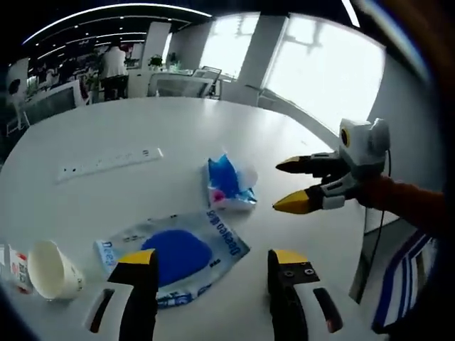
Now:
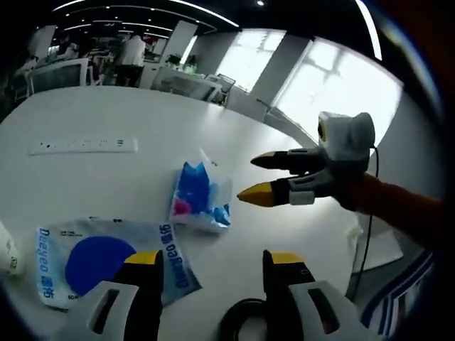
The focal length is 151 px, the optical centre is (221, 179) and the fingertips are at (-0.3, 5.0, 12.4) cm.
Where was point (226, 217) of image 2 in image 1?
[252, 197]
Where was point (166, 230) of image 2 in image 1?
[212, 215]
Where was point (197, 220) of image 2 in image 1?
[234, 202]
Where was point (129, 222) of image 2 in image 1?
[182, 215]
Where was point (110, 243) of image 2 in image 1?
[174, 235]
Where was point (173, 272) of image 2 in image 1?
[226, 244]
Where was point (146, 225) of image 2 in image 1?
[196, 214]
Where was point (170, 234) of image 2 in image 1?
[216, 216]
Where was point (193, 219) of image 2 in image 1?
[230, 202]
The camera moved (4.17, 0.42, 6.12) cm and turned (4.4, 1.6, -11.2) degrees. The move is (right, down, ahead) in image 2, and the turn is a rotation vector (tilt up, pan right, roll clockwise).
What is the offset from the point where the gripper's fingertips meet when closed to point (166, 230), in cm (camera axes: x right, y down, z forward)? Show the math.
In image 1: (212, 215)
Lens distortion: too large to triangulate
Estimated depth ≈ 19.3 cm
Right of the camera ≈ -7.7 cm
Down from the camera ≈ 7.1 cm
Offset = (right, down, depth) - fingertips = (-7.7, 7.1, 19.3) - (-0.3, 5.0, 12.4) = (-7.4, 2.1, 6.9) cm
Between the fingers? no
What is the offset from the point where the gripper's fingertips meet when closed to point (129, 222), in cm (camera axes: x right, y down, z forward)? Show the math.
In image 1: (182, 215)
Lens distortion: too large to triangulate
Estimated depth ≈ 17.0 cm
Right of the camera ≈ -12.5 cm
Down from the camera ≈ 5.8 cm
Offset = (right, down, depth) - fingertips = (-12.5, 5.8, 17.0) - (-0.3, 5.0, 12.4) = (-12.2, 0.8, 4.6) cm
Between the fingers? no
